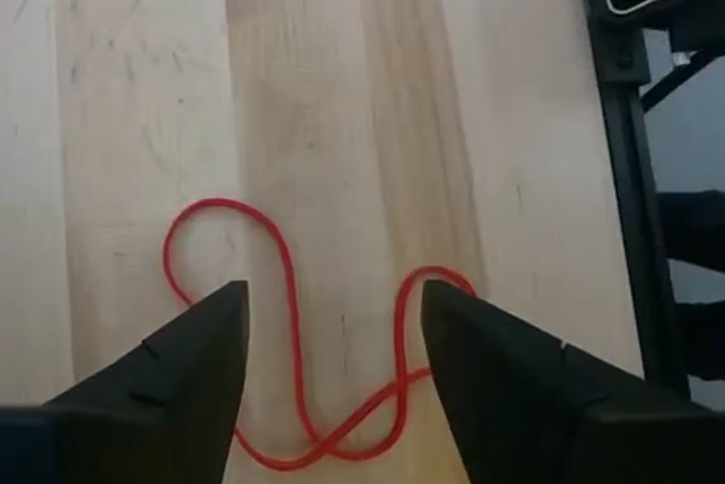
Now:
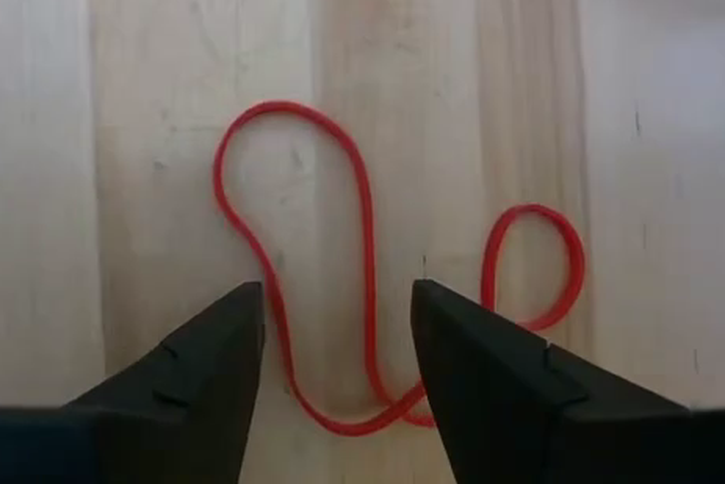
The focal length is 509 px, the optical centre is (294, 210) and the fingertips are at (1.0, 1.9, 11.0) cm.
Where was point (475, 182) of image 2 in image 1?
[382, 252]
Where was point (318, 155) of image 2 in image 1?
[248, 239]
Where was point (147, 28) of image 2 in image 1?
[109, 150]
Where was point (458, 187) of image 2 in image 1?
[367, 256]
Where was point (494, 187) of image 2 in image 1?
[398, 254]
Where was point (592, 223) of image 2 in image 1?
[488, 280]
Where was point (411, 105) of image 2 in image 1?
[323, 193]
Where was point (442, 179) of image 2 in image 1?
[353, 251]
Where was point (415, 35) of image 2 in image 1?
[323, 137]
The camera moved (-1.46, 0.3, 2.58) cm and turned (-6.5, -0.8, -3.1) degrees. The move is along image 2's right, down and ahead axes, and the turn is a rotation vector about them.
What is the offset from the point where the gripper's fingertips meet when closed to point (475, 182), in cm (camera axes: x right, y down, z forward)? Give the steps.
Same point in image 1: (382, 252)
Lens distortion: small
Corrected for the turn = (382, 252) rotated by (6.5, 0.8, 3.1) degrees = (388, 199)
Disparity in x = 388 - 475 = -87 px
Pixels from centre = 388 - 294 = 94 px
Depth = (focal length × move right - pixels from centre × move ahead) / disparity = (509 × (-1.46) - 94 × 2.58) / (-87) = (-743.14 - 242.52) / (-87) = -985.66 / (-87) = 11.3 cm
Right of the camera = (x - centre x) × depth / focal length = (475 - 294) × 11.3 / 509 = 4.0 cm
Down from the camera = (y - centre y) × depth / focal length = (182 - 210) × 11.3 / 509 = -0.6 cm
Offset = (right, down, depth) - fingertips = (4.0, -0.6, 11.3) - (1.0, 1.9, 11.0) = (3.0, -2.5, 0.3) cm
Between the fingers? no
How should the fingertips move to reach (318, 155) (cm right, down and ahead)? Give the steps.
Same point in image 1: (248, 239)
Lens distortion: small
Corrected for the turn = (248, 239) rotated by (6.5, 0.8, 3.1) degrees = (255, 179)
Disparity in x = 255 - 318 = -63 px
Pixels from centre = 255 - 294 = -39 px
Depth = (focal length × move right - pixels from centre × move ahead) / disparity = (509 × (-1.46) - (-39) × 2.58) / (-63) = (-743.14 - (-100.62)) / (-63) = -642.52 / (-63) = 10.2 cm
Right of the camera = (x - centre x) × depth / focal length = (318 - 294) × 10.2 / 509 = 0.5 cm
Down from the camera = (y - centre y) × depth / focal length = (155 - 210) × 10.2 / 509 = -1.1 cm
Offset = (right, down, depth) - fingertips = (0.5, -1.1, 10.2) - (1.0, 1.9, 11.0) = (-0.5, -3.0, -0.8) cm
Between the fingers? no
